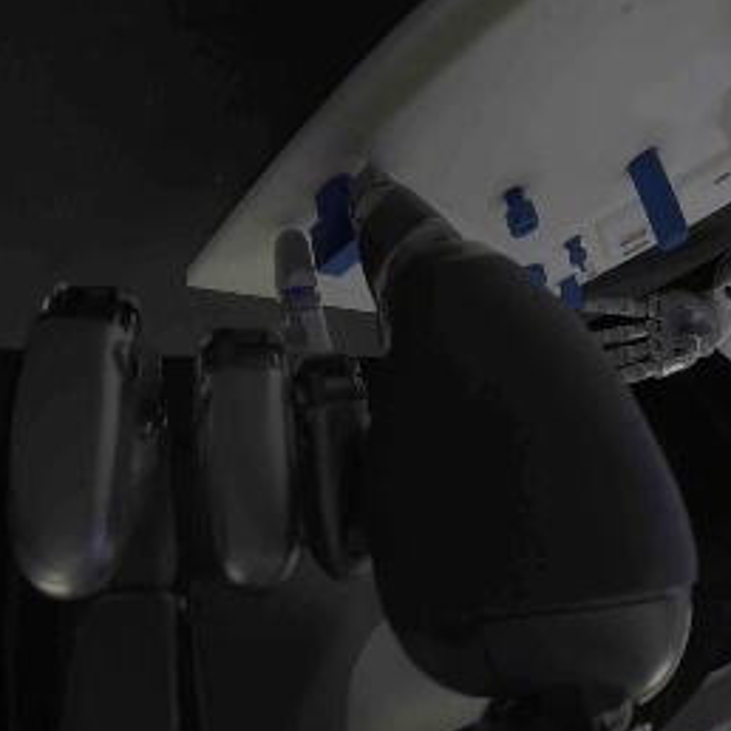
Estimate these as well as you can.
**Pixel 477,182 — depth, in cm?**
Its depth is about 13 cm.

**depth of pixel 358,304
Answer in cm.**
About 26 cm from the camera.

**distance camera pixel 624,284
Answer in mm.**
About 487 mm.

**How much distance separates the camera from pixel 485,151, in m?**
Roughly 0.12 m.

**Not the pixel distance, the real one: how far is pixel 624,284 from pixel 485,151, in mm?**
I'd say 509 mm.

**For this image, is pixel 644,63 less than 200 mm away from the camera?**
yes

